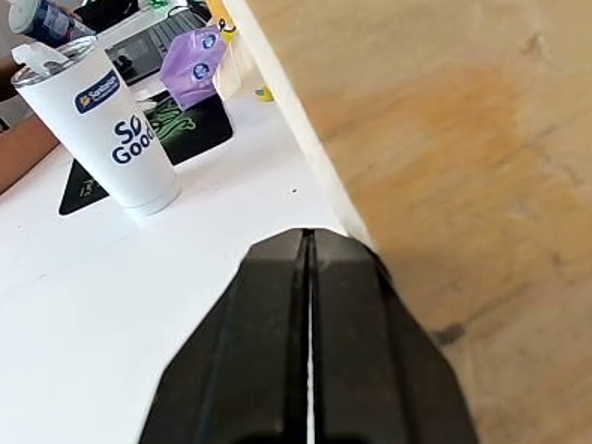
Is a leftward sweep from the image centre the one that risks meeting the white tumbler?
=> Yes
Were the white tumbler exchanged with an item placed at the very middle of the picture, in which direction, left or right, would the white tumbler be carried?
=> Right
